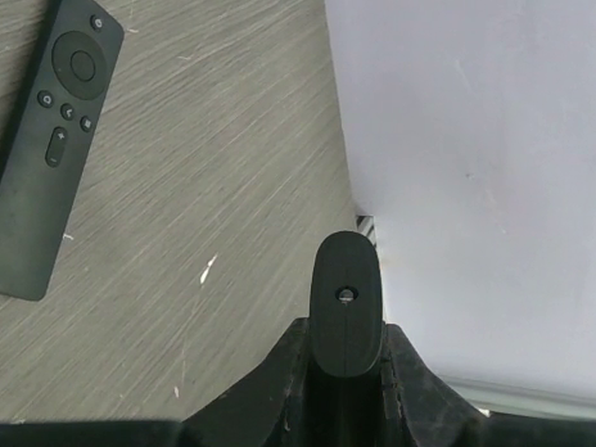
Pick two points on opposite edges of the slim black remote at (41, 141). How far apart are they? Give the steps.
Actual size ≈ 3.7 cm
Endpoints: (9, 131), (87, 157)
Size in pixels = √((87 - 9)² + (157 - 131)²) = 82 px
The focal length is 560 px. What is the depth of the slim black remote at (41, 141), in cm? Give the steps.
Depth = focal length · actual size / size in pixels = 560 · 3.7 / 82 = 25.3 cm
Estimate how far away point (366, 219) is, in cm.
73.3
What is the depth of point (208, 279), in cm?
41.0
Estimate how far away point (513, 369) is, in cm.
80.9
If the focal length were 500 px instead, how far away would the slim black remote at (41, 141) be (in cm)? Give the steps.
Depth = focal length · actual size / size in pixels = 500 · 3.7 / 82 = 22.6 cm
